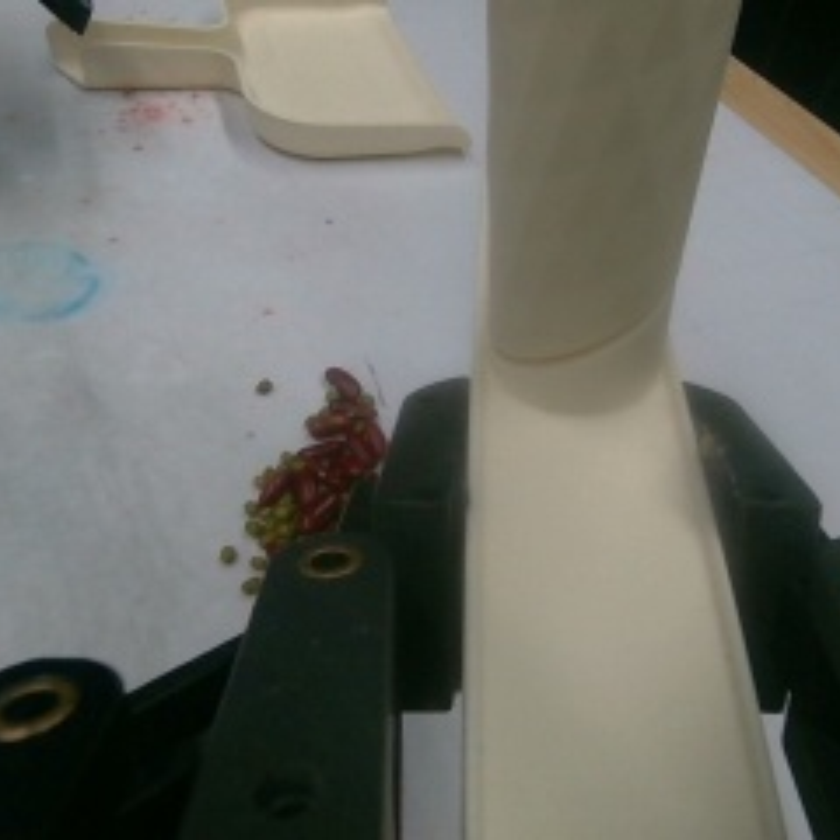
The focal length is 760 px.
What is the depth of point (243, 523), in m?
0.22
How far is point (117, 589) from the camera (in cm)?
20.1
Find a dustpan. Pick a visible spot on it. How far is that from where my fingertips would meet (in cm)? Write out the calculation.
Where the fingertips would meet: pixel (562, 464), depth ≈ 11.2 cm
Dustpan: pixel (309, 57), depth ≈ 41.8 cm
Forward = object depth - fingertip depth = 41.8 - 11.2 = 30.6 cm
Right of the fingertips ≈ -11.5 cm
Down from the fingertips ≈ -20.6 cm
Straight-line distance = √(forward² + right² + down²) = √(30.6² + (-11.5)² + (-20.6)²) = 38.6 cm
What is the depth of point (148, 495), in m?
0.22
